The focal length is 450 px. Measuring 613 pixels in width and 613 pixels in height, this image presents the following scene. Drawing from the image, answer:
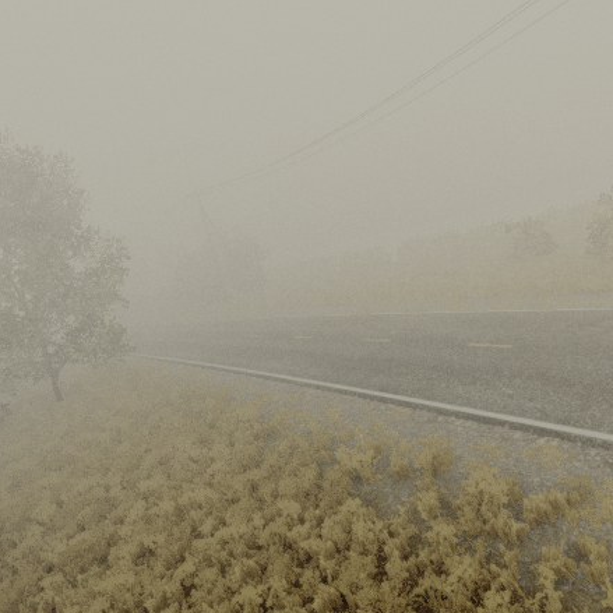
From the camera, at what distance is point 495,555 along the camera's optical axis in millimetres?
7315

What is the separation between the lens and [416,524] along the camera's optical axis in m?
8.45

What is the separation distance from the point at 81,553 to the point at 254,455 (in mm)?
4623

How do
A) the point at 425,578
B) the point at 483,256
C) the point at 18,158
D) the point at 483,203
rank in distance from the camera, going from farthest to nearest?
the point at 483,203
the point at 483,256
the point at 18,158
the point at 425,578

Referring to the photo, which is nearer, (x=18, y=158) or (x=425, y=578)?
(x=425, y=578)

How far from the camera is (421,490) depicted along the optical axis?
856 centimetres

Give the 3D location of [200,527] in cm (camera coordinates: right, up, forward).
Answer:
(-243, -500, 1026)

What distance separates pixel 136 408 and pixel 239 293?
29.0m

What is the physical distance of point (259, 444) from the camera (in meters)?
12.9

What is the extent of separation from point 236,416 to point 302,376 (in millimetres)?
3425

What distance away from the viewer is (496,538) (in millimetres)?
7573

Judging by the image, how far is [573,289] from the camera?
17.9 metres

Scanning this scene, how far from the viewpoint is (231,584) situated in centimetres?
816

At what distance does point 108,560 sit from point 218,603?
383 cm

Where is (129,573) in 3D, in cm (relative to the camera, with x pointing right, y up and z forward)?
(-347, -519, 878)

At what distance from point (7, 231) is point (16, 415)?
32.7 ft

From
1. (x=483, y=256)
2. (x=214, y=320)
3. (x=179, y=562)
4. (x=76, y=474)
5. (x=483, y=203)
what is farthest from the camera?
(x=483, y=203)

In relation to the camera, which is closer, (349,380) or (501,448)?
(501,448)

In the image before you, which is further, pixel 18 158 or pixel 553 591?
pixel 18 158

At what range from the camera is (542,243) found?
25.4 m

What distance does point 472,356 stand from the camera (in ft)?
46.3

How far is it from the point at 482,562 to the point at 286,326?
1971cm
